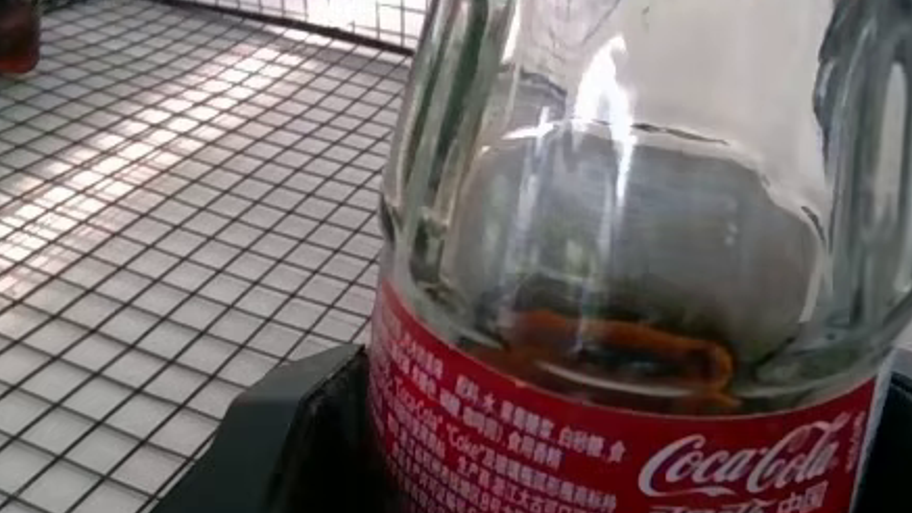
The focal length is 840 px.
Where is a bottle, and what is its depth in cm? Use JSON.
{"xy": [549, 388], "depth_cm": 6.1}
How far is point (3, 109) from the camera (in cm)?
32.0
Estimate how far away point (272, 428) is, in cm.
7.4
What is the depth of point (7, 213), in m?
0.26
